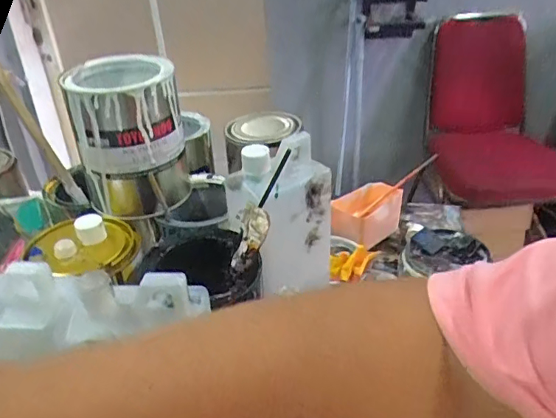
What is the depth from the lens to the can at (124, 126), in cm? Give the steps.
Opposite edges: (112, 55), (140, 216)
Real span across the line of sight ≈ 16.9 cm
Span in pixels = sqrt((140 - 112)^2 + (216 - 55)^2) = 163 px
Focal length ≈ 520 px
Depth = focal length * real span / span in pixels = 520 * 16.9 / 163 = 53.9 cm
